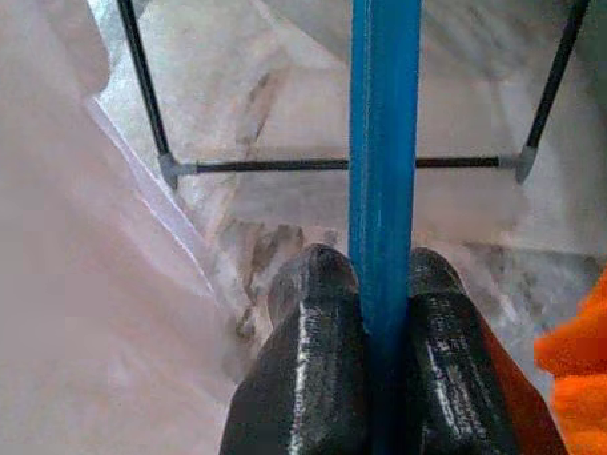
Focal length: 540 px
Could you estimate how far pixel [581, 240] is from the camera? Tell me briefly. Pixel [581, 240] is at a depth of 0.812m.
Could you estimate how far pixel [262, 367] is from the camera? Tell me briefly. Pixel [262, 367] is at a depth of 0.066m.
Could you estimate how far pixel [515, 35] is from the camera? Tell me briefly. Pixel [515, 35] is at a depth of 0.939m.
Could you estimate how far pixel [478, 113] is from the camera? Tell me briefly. Pixel [478, 113] is at a depth of 0.879m.
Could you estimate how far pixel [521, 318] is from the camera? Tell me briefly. Pixel [521, 318] is at a depth of 0.761m.
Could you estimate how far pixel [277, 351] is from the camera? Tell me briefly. Pixel [277, 351] is at a depth of 0.066m.
